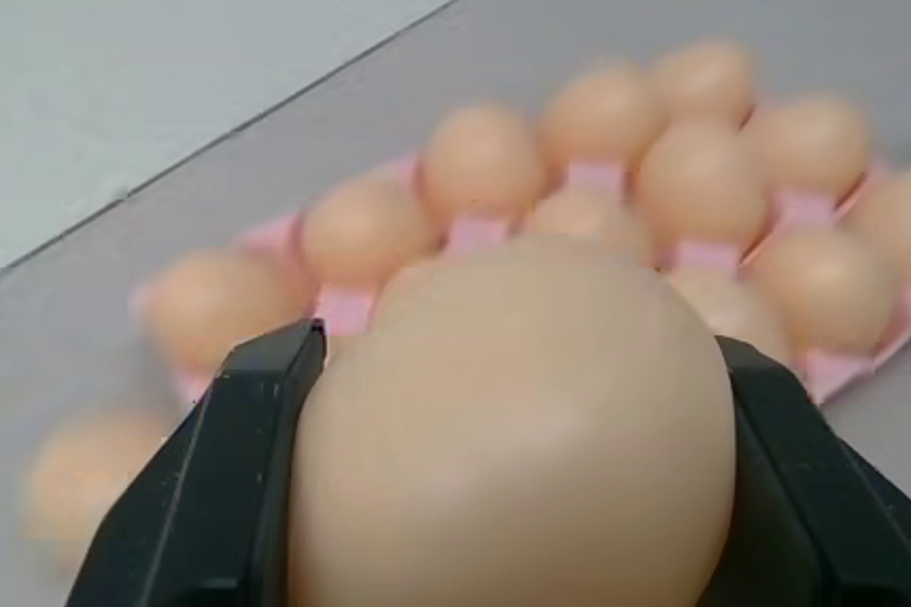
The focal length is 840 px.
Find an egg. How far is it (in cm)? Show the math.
Position in the image: (514, 472)
Edge pixels: (291, 500), (731, 500)
Apparent size = 731 - 291 = 440 px
Physical size ≈ 3.7 cm
Depth = focal length * physical size / apparent size = 840 * 3.7 / 440 = 7.1 cm
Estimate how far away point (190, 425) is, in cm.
7.6
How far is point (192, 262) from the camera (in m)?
0.22
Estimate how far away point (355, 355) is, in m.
0.08
